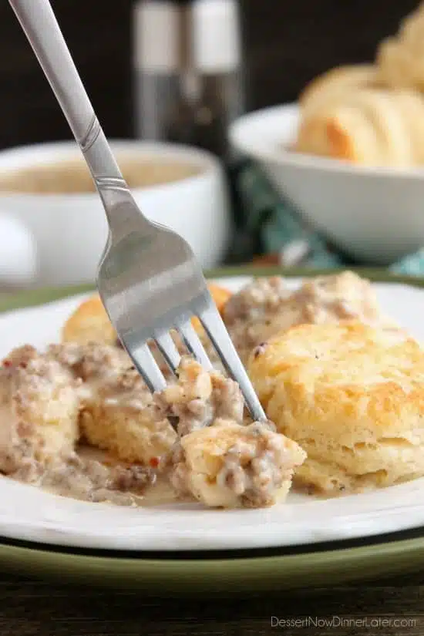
What gripper opening do I need for the fork tines, in mm?
25
At what distance from the camera does the fork tines appear, in mm?
395
